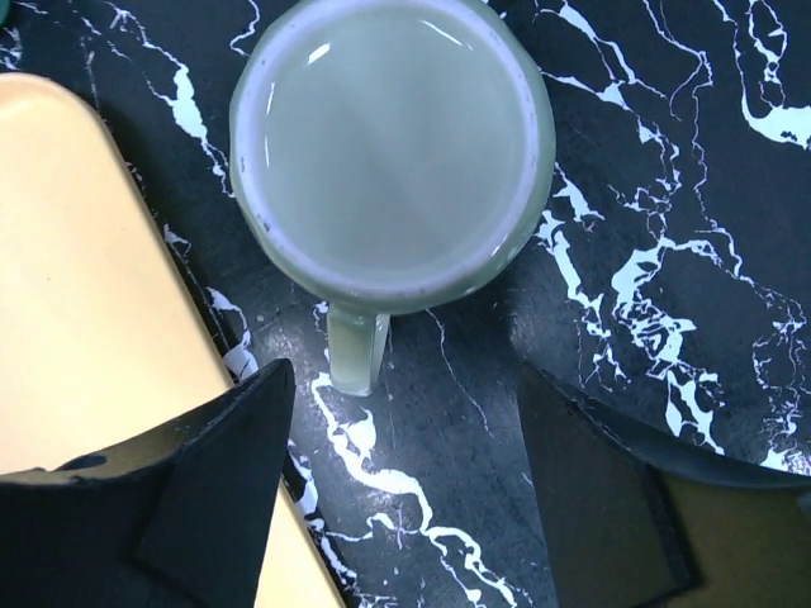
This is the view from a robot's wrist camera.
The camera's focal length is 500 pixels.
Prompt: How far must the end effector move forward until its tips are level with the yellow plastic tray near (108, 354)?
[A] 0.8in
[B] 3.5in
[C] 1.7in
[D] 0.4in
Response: [C]

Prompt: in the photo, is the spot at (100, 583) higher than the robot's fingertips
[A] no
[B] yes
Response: [A]

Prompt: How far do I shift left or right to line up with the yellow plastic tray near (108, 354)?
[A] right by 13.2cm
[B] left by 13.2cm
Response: [B]

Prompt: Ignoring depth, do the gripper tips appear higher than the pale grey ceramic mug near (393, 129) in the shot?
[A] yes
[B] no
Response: [B]

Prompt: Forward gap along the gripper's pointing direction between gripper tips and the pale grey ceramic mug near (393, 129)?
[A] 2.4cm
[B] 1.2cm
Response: [A]

